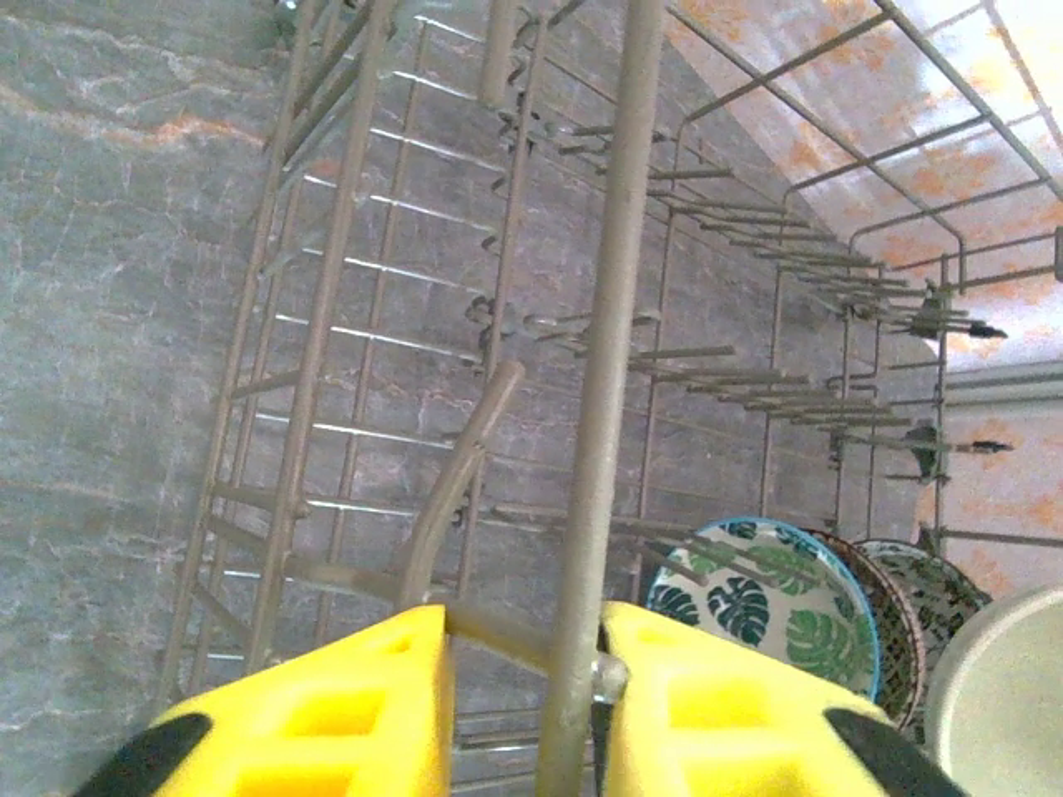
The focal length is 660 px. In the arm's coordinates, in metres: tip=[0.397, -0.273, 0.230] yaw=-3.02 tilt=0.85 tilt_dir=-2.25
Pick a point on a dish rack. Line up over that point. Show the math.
Dish rack: at (623, 332)
Going straight down, the gripper lands at: (201, 534)
Error right in the image ≈ -0.006 m (measured parallel to the ground, though from here the point appears right of the landing spot)
Error up in the image ≈ 0.040 m
Image right, in the arm's axes = (cos(yaw), sin(yaw)) = (cos(-3.02), sin(-3.02)) = (-0.993, -0.121)
Image up, in the arm's axes = (-sin(yaw), cos(yaw)) = (0.121, -0.993)
Move = error right × image right + error up × image up = -0.006 × (-0.993, -0.121) + 0.040 × (0.121, -0.993) = (0.011, -0.039) m
Target = tip + move = (0.397, -0.273) + (0.011, -0.039) = (0.408, -0.312) m
Distance to move = √(0.011² + (-0.039)²) = 0.041 m
Lined up to begin with (within 0.02 m)? 0.041 ≥ 0.02, so no
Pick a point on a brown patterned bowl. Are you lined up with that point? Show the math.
Brown patterned bowl: at (876, 605)
Going straight down, the gripper lands at: (201, 534)
Error right in the image ≈ 0.283 m
Error up in the image ≈ -0.047 m
Image right, in the arm's axes = (cos(yaw), sin(yaw)) = (cos(-3.02), sin(-3.02)) = (-0.993, -0.121)
Image up, in the arm's axes = (-sin(yaw), cos(yaw)) = (0.121, -0.993)
Move = error right × image right + error up × image up = 0.283 × (-0.993, -0.121) + (-0.047) × (0.121, -0.993) = (-0.287, 0.012) m
Target = tip + move = (0.397, -0.273) + (-0.287, 0.012) = (0.110, -0.261) m
Distance to move = √((-0.287)² + 0.012²) = 0.287 m
Lined up (within 0.02 m)? 0.287 ≥ 0.02, so no
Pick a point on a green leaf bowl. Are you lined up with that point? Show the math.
Green leaf bowl: at (756, 595)
Going straight down, the gripper lands at: (201, 534)
Error right in the image ≈ 0.268 m
Error up in the image ≈ -0.047 m
Image right, in the arm's axes = (cos(yaw), sin(yaw)) = (cos(-3.02), sin(-3.02)) = (-0.993, -0.121)
Image up, in the arm's axes = (-sin(yaw), cos(yaw)) = (0.121, -0.993)
Move = error right × image right + error up × image up = 0.268 × (-0.993, -0.121) + (-0.047) × (0.121, -0.993) = (-0.272, 0.014) m
Target = tip + move = (0.397, -0.273) + (-0.272, 0.014) = (0.125, -0.259) m
Distance to move = √((-0.272)² + 0.014²) = 0.272 m
Lined up (within 0.02 m)? 0.272 ≥ 0.02, so no
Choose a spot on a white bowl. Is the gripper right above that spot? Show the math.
White bowl: at (1007, 698)
Going straight down, the gripper lands at: (201, 534)
Error right in the image ≈ 0.211 m
Error up in the image ≈ -0.056 m
Image right, in the arm's axes = (cos(yaw), sin(yaw)) = (cos(-3.02), sin(-3.02)) = (-0.993, -0.121)
Image up, in the arm's axes = (-sin(yaw), cos(yaw)) = (0.121, -0.993)
Move = error right × image right + error up × image up = 0.211 × (-0.993, -0.121) + (-0.056) × (0.121, -0.993) = (-0.216, 0.030) m
Target = tip + move = (0.397, -0.273) + (-0.216, 0.030) = (0.181, -0.243) m
Distance to move = √((-0.216)² + 0.030²) = 0.218 m
Lined up (within 0.02 m)? 0.218 ≥ 0.02, so no
